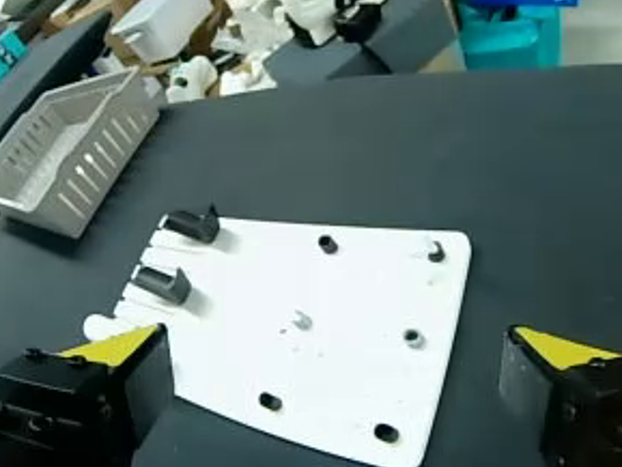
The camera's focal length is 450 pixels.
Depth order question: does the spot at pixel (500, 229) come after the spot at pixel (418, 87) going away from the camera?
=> No.
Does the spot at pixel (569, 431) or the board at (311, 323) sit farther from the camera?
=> board at (311, 323)
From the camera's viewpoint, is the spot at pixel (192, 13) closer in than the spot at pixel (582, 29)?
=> No.
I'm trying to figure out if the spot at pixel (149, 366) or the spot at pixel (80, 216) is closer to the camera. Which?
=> spot at pixel (149, 366)
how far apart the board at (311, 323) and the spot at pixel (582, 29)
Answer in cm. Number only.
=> 166.8
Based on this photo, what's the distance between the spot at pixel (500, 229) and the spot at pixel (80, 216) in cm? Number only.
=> 47.6
